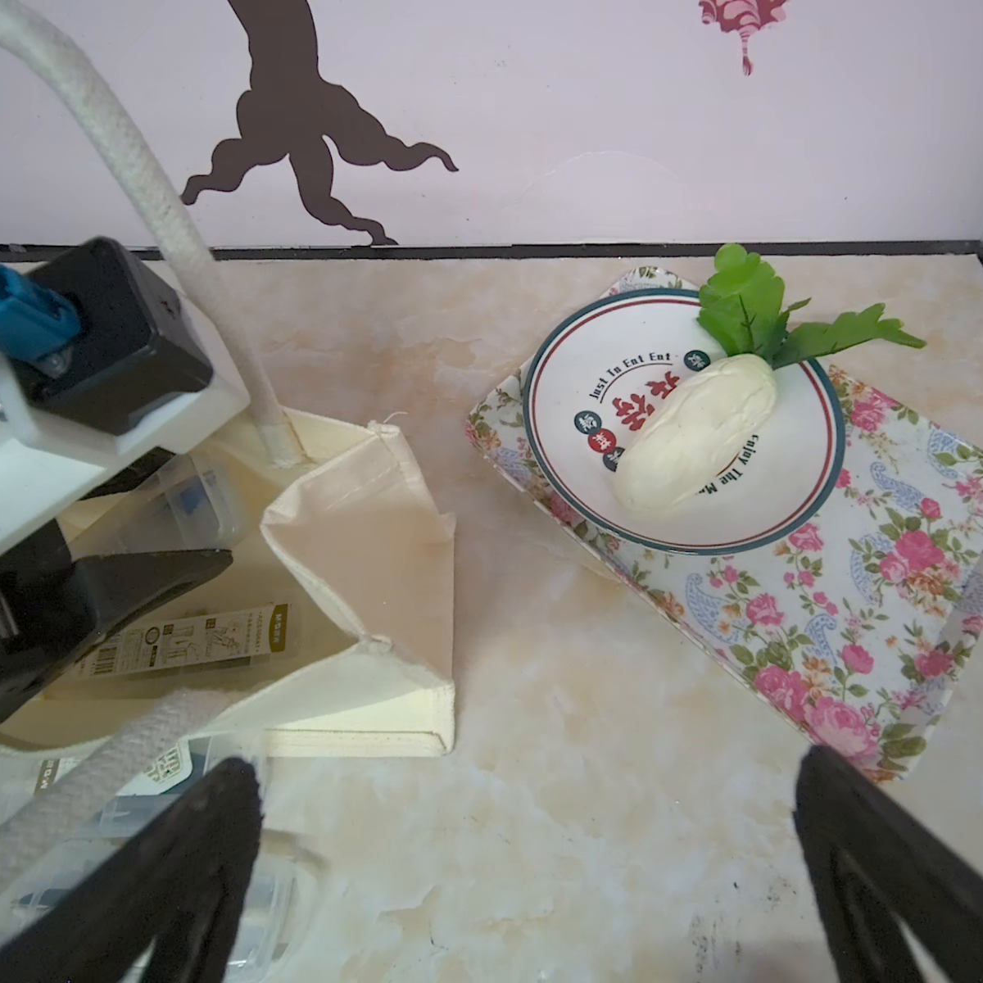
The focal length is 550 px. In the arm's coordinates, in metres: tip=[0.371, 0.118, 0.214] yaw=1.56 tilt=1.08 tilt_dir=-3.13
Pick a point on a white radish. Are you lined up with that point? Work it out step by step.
White radish: pixel (719, 404)
Where the gripper would land if lowered vertically: (546, 852)
Error right in the image ≈ 0.105 m
Error up in the image ≈ 0.203 m
Image right, in the arm's axes = (cos(yaw), sin(yaw)) = (cos(1.56), sin(1.56)) = (0.011, 1.000)
Image up, in the arm's axes = (-sin(yaw), cos(yaw)) = (-1.000, 0.011)
Move = error right * image right + error up * image up = 0.105 * (0.011, 1.000) + 0.203 * (-1.000, 0.011) = (-0.202, 0.107) m
Target = tip + move = (0.371, 0.118) + (-0.202, 0.107) = (0.169, 0.225) m
Length of the move = sqrt((-0.202)^2 + 0.107^2) = 0.229 m
Lined up (within 0.02 m)? 0.229 >= 0.02, so no
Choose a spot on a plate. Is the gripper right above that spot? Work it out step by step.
Plate: pixel (615, 360)
Where the gripper would land if lowered vertically: (546, 852)
Error right in the image ≈ 0.054 m
Error up in the image ≈ 0.277 m
Image right, in the arm's axes = (cos(yaw), sin(yaw)) = (cos(1.56), sin(1.56)) = (0.011, 1.000)
Image up, in the arm's axes = (-sin(yaw), cos(yaw)) = (-1.000, 0.011)
Move = error right * image right + error up * image up = 0.054 * (0.011, 1.000) + 0.277 * (-1.000, 0.011) = (-0.276, 0.057) m
Target = tip + move = (0.371, 0.118) + (-0.276, 0.057) = (0.095, 0.175) m
Length of the move = sqrt((-0.276)^2 + 0.057^2) = 0.282 m
Lined up (within 0.02 m)? 0.282 >= 0.02, so no
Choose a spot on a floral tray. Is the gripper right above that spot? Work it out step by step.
Floral tray: pixel (844, 616)
Where the gripper would land if lowered vertically: (546, 852)
Error right in the image ≈ 0.170 m
Error up in the image ≈ 0.105 m
Image right, in the arm's axes = (cos(yaw), sin(yaw)) = (cos(1.56), sin(1.56)) = (0.011, 1.000)
Image up, in the arm's axes = (-sin(yaw), cos(yaw)) = (-1.000, 0.011)
Move = error right * image right + error up * image up = 0.170 * (0.011, 1.000) + 0.105 * (-1.000, 0.011) = (-0.103, 0.171) m
Target = tip + move = (0.371, 0.118) + (-0.103, 0.171) = (0.268, 0.289) m
Length of the move = sqrt((-0.103)^2 + 0.171^2) = 0.200 m
Lined up (within 0.02 m)? 0.200 >= 0.02, so no
